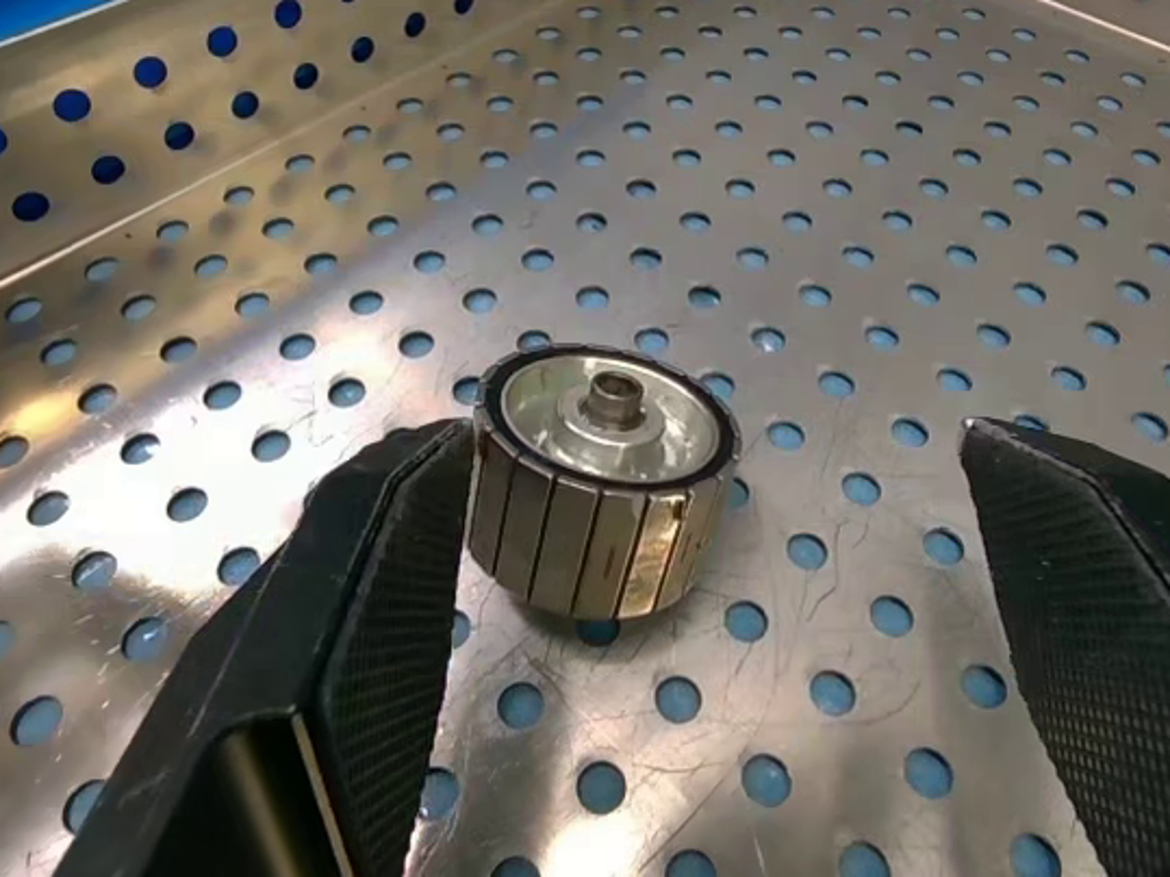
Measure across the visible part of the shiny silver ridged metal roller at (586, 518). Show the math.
Real size: about 3.7 cm
Edge pixels: (565, 612), (625, 352)
Size in the image = sqrt((625 - 565)^2 + (612 - 352)^2) = 267 px
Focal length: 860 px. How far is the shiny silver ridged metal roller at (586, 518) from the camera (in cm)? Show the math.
Distance = focal length * real size / size in the image = 860 * 3.7 / 267 = 11.9 cm
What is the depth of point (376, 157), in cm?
19.4
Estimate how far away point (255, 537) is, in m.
0.134
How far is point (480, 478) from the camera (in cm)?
11.2
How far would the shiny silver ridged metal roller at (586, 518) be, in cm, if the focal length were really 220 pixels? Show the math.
Distance = focal length * real size / size in the image = 220 * 3.7 / 267 = 3.0 cm
